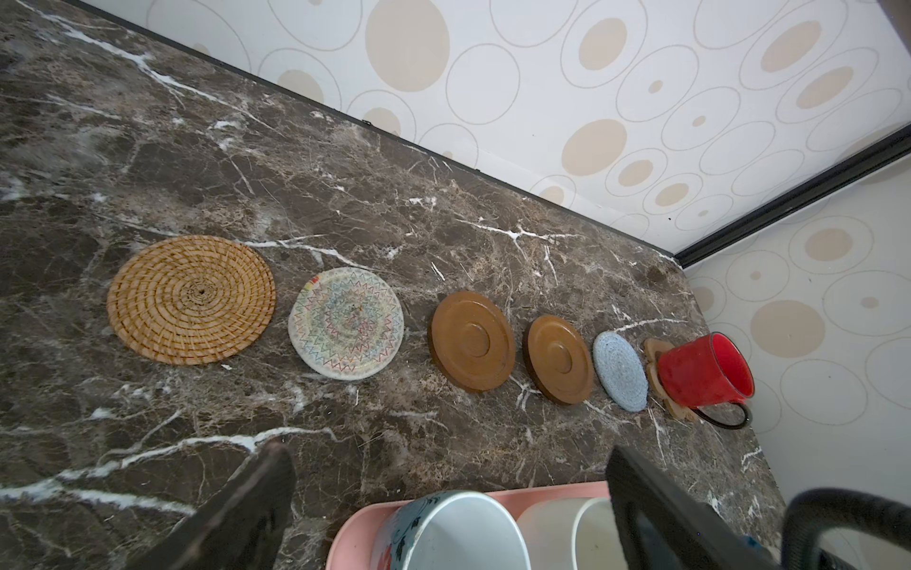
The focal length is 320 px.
Prompt: Point to a brown disc, then give the depth in centimetres. Don't guess: give "n/a" if it isn't shown.
Response: (472, 340), 36 cm

